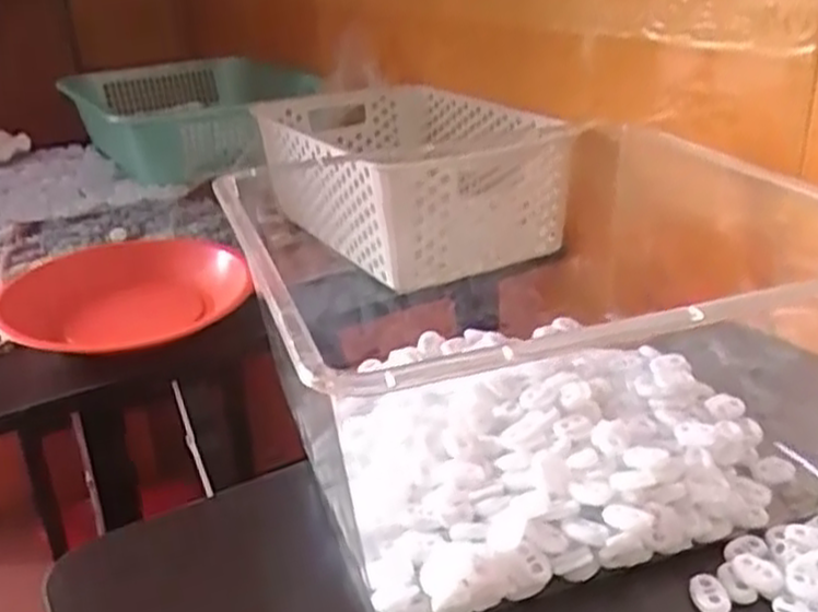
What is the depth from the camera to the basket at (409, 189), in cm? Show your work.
Edges: (274, 195), (567, 163)
Real size parallel to the image plane ≈ 28.4 cm
Size in pixels = sqrt((567 - 274)^2 + (195 - 163)^2) = 295 px
Focal length ≈ 840 px
Distance = focal length * real size / size in pixels = 840 * 28.4 / 295 = 80.9 cm
